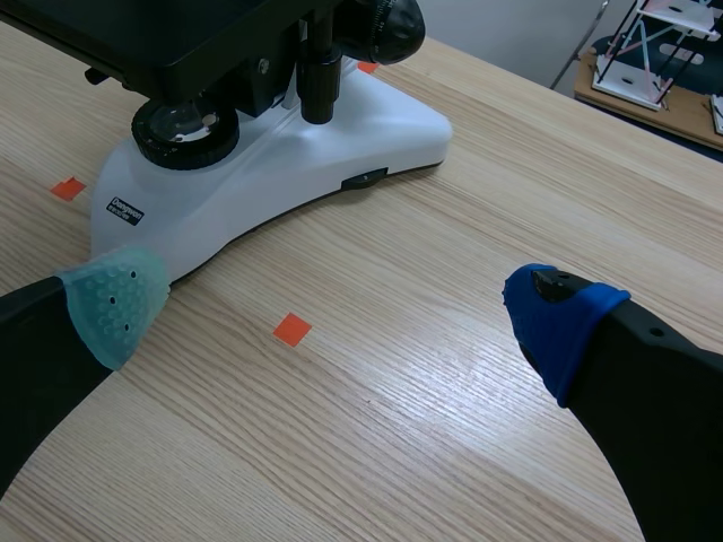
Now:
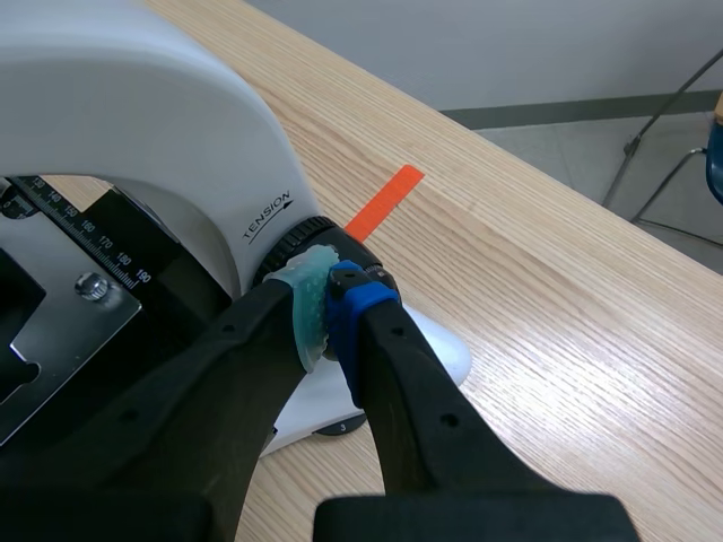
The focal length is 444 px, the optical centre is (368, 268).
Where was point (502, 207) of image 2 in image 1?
[449, 74]
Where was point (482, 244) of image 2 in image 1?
[441, 94]
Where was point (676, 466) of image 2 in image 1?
[595, 206]
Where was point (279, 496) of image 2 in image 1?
[322, 239]
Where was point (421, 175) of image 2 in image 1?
hidden
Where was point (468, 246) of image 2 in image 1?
[431, 95]
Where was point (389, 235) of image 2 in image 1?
hidden
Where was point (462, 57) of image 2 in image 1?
hidden
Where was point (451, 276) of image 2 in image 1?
hidden
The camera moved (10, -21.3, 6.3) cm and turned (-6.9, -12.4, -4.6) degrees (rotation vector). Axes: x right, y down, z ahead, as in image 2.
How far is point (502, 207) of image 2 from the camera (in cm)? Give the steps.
Same point in image 1: (449, 74)
Lens distortion: small
Corrected for the turn = (449, 74) rotated by (6.9, 12.4, 4.6) degrees = (584, 1)
Disparity in y = 1 - 207 = -206 px
Pixels from centre = 1 - 268 = -267 px
Depth = (focal length * move down - pixels from centre * move ahead) / disparity = (444 * (-21.3) - (-267) * 6.3) / (-206) = (-9457.2 - (-1682.1)) / (-206) = -7775.1 / (-206) = 37.7 cm
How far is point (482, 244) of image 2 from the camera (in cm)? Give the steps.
Same point in image 1: (441, 94)
Lens distortion: small
Corrected for the turn = (441, 94) rotated by (6.9, 12.4, 4.6) degrees = (571, 26)
Disparity in y = 26 - 244 = -218 px
Pixels from centre = 26 - 268 = -242 px
Depth = (focal length * move down - pixels from centre * move ahead) / disparity = (444 * (-21.3) - (-242) * 6.3) / (-218) = (-9457.2 - (-1524.6)) / (-218) = -7932.6 / (-218) = 36.4 cm
